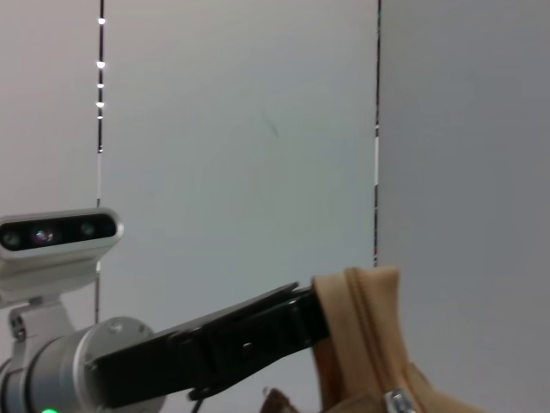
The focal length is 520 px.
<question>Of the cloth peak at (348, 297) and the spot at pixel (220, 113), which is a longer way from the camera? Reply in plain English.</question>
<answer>Looking at the cloth peak at (348, 297) and the spot at pixel (220, 113), the one further back is the spot at pixel (220, 113).</answer>
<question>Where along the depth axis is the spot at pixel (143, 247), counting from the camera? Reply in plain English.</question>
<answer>The depth of the spot at pixel (143, 247) is 27.8 inches.</answer>
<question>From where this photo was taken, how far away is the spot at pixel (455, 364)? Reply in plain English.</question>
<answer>The camera sees the spot at pixel (455, 364) at a depth of 26.6 inches.</answer>
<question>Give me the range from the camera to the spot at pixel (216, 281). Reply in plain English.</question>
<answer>The spot at pixel (216, 281) lies at roughly 29.0 inches from the camera.</answer>
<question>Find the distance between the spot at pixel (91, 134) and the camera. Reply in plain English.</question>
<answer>The camera sees the spot at pixel (91, 134) at a depth of 26.5 inches.</answer>
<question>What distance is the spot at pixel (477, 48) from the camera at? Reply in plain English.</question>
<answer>In this image, the depth of the spot at pixel (477, 48) is roughly 25.3 inches.</answer>
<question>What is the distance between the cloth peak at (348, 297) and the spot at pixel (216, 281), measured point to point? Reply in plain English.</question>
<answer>The Euclidean distance from the cloth peak at (348, 297) to the spot at pixel (216, 281) measures 21.7 inches.</answer>
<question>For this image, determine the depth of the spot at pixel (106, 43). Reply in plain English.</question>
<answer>The estimated depth of the spot at pixel (106, 43) from the camera is 26.5 inches.</answer>
